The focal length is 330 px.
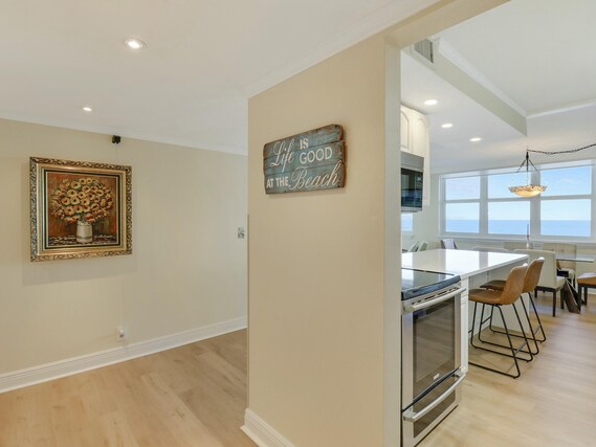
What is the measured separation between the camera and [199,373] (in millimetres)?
2969

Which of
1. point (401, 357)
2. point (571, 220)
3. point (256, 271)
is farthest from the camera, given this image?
point (571, 220)

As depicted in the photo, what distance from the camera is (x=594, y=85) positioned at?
263cm

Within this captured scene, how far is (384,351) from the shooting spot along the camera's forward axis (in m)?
1.41

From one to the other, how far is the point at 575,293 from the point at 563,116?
2.91 meters

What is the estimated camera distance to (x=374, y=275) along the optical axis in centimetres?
143

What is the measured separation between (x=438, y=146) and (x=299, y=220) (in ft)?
11.7

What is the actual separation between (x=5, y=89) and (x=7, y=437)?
7.43ft

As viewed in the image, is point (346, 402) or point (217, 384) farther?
point (217, 384)

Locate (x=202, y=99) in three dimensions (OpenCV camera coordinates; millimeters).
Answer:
(-700, -913, 2436)

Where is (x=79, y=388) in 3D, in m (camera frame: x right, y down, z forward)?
(-1.79, 1.36, 2.74)

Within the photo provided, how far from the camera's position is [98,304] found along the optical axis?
10.4ft

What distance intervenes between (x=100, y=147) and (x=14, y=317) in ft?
5.32

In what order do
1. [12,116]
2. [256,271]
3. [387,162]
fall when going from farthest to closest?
[12,116] > [256,271] > [387,162]

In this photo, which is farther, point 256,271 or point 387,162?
point 256,271

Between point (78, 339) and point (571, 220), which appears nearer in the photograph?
point (78, 339)

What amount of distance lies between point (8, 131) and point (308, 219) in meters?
2.70

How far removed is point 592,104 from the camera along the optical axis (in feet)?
9.65

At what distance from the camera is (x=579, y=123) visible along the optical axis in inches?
139

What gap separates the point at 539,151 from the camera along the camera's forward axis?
16.5ft

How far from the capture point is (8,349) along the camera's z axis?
2763mm

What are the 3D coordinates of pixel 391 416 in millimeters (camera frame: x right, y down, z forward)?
(415, 854, 1434)

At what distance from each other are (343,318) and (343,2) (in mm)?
1375
